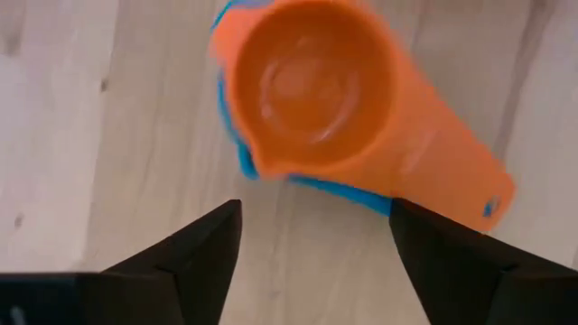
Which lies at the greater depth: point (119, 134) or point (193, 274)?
point (119, 134)
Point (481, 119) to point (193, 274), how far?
5.2 inches
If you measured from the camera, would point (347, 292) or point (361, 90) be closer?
point (361, 90)
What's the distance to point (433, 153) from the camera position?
4.2 inches
